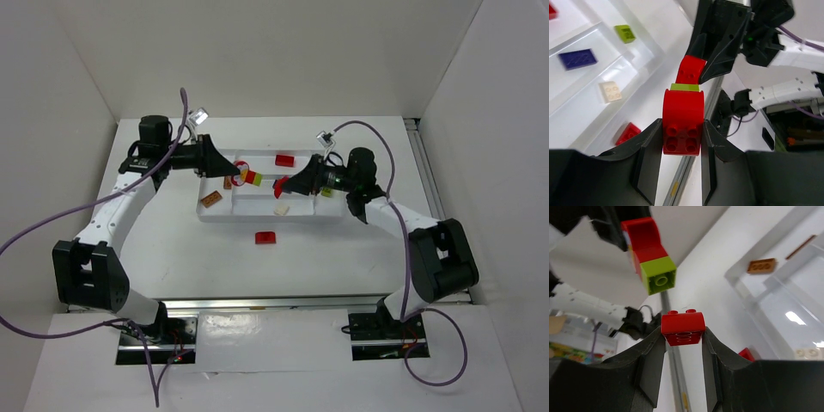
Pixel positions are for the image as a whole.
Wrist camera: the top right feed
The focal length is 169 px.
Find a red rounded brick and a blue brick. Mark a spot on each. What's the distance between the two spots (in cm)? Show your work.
Red rounded brick: at (681, 122), depth ≈ 13.2 cm
Blue brick: at (577, 58), depth ≈ 34.3 cm
Gap across the image ≈ 24.4 cm
Depth gap = 34.3 - 13.2 = 21.1 cm
Total distance = √(gap across the image² + depth gap²) = √(24.4² + 21.1²) = 32.3 cm
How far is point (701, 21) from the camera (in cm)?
26.1
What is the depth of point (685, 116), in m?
0.131
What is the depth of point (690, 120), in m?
0.132
